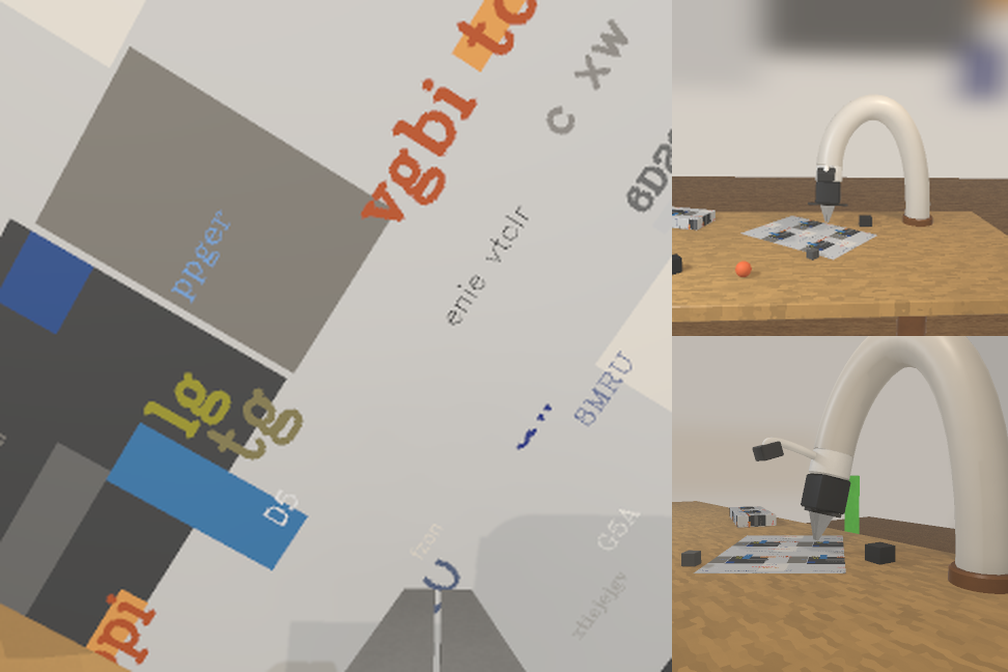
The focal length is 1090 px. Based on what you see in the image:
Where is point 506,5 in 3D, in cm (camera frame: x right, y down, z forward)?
(2.4, -4.6, 14.9)

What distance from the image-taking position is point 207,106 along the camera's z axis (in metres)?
0.158

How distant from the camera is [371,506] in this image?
17.4 cm

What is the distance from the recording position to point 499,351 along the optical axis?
164 mm

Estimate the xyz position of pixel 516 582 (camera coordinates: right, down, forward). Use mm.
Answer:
(29, 40, 176)

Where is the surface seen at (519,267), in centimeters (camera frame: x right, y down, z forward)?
(2.7, -1.0, 16.0)

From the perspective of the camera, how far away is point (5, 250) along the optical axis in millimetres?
167

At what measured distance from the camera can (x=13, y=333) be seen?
0.560ft

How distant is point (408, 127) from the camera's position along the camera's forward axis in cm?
15.6

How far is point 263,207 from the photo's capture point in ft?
0.529

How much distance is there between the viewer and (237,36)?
0.506ft

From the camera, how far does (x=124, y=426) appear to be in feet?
0.569
